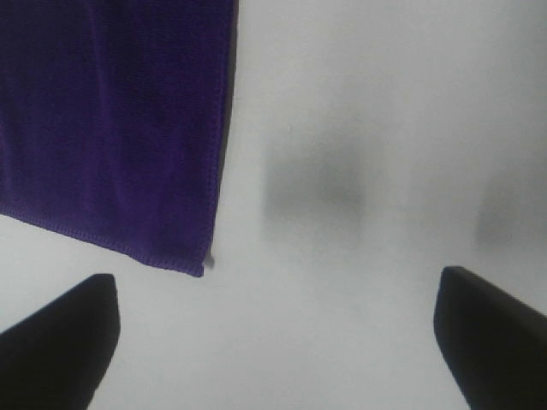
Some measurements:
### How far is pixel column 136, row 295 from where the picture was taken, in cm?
21.2cm

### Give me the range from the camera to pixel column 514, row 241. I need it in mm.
144mm

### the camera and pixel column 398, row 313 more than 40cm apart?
No

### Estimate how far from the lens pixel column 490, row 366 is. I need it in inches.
3.8in

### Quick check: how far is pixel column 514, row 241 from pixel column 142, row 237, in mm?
150mm

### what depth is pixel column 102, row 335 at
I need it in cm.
11.1cm

